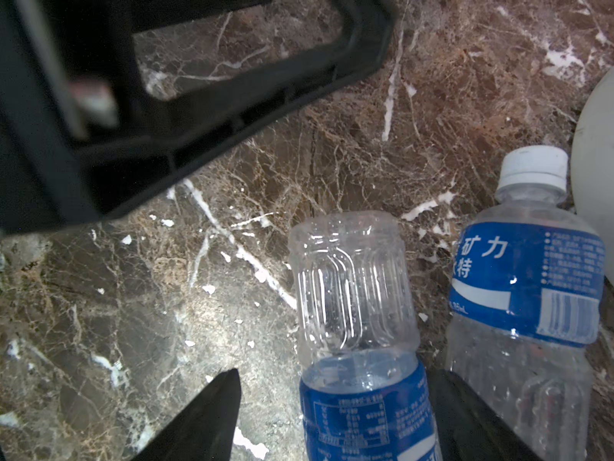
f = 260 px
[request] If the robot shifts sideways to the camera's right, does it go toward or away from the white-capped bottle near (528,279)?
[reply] toward
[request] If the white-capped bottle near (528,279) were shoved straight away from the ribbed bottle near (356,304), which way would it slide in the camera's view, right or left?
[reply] right
